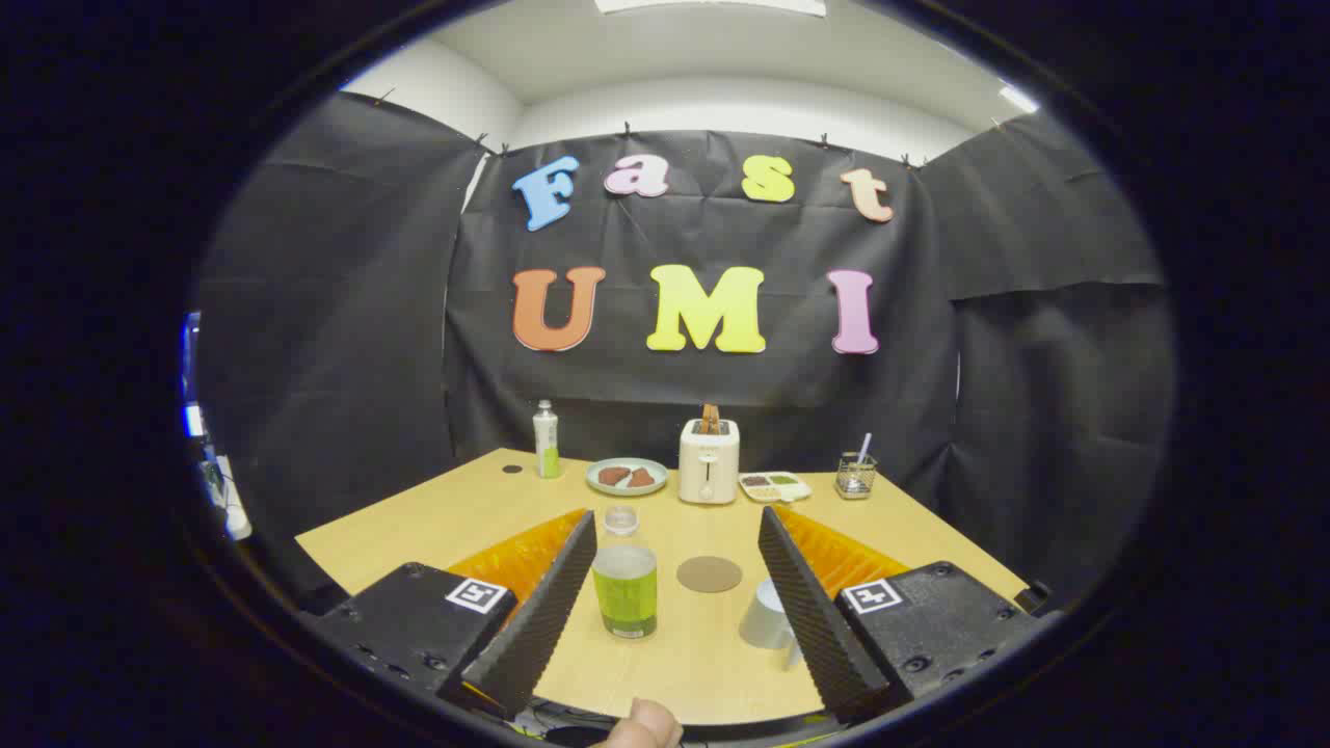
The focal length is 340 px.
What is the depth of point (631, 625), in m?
0.24
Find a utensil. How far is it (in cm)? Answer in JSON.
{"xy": [855, 474], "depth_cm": 65.4}
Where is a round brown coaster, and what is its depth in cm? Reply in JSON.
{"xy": [710, 573], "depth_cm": 40.9}
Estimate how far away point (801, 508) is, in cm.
61.3
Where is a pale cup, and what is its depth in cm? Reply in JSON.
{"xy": [767, 615], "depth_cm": 24.2}
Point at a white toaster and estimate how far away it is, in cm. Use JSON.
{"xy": [709, 460], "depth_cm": 64.5}
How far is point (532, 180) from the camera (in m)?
0.94
